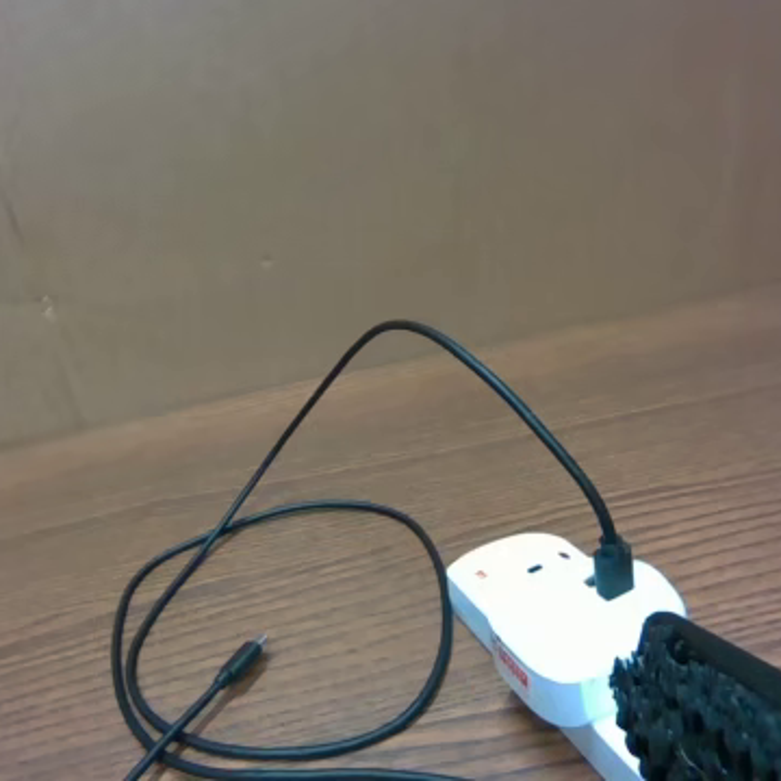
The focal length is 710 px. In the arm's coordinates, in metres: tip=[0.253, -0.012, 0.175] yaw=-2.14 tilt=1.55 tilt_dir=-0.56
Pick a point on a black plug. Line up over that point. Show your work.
Black plug: pixel (610, 569)
Going straight down, the gripper lands: below the picture
Gap right in the picture ~ 0.092 m
Gap up in the picture ~ 0.133 m
Picture right, in the arm's axes = (cos(yaw), sin(yaw)) = (cos(-2.14), sin(-2.14)) = (-0.539, -0.842)
Picture up, in the arm's axes = (-sin(yaw), cos(yaw)) = (0.842, -0.539)
Move = gap right * picture right + gap up * picture up = 0.092 * (-0.539, -0.842) + 0.133 * (0.842, -0.539) = (0.062, -0.149) m
Goal = tip + move = (0.253, -0.012) + (0.062, -0.149) = (0.315, -0.161) m
Length of the move = sqrt(0.062**2 + (-0.149)**2) = 0.161 m
Lined up to begin with (within 0.02 m)? 0.161 >= 0.02, so no
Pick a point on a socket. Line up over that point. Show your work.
Socket: pixel (541, 604)
Going straight down, the gripper lands: below the picture
Gap right in the picture ~ 0.068 m
Gap up in the picture ~ 0.140 m
Picture right, in the arm's axes = (cos(yaw), sin(yaw)) = (cos(-2.14), sin(-2.14)) = (-0.539, -0.842)
Picture up, in the arm's axes = (-sin(yaw), cos(yaw)) = (0.842, -0.539)
Move = gap right * picture right + gap up * picture up = 0.068 * (-0.539, -0.842) + 0.140 * (0.842, -0.539) = (0.081, -0.133) m
Goal = tip + move = (0.253, -0.012) + (0.081, -0.133) = (0.334, -0.145) m
Length of the move = sqrt(0.081**2 + (-0.133)**2) = 0.156 m
Lined up to begin with (within 0.02 m)? 0.156 >= 0.02, so no
